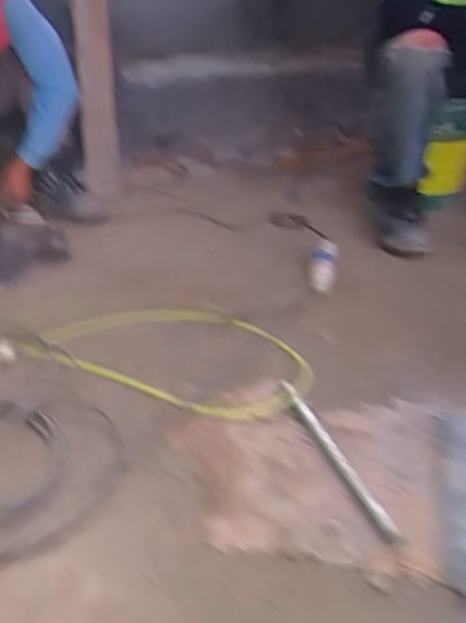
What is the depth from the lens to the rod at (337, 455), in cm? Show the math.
Edges: (280, 382), (398, 542)
Physical size across the view ≈ 30.9 cm
Size in the image = √((398 − 280)² + (542 − 382)²) = 199 px
Focal length ≈ 560 px
Distance from the camera = focal length × physical size / size in the image = 560 × 30.9 / 199 = 87.0 cm
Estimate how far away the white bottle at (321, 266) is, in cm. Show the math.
Edges: (326, 239), (319, 293)
Physical size across the view ≈ 12.9 cm
Size in the image = √((326 − 319)² + (293 − 239)²) = 54 px
Distance from the camera = focal length × physical size / size in the image = 560 × 12.9 / 54 = 133.8 cm
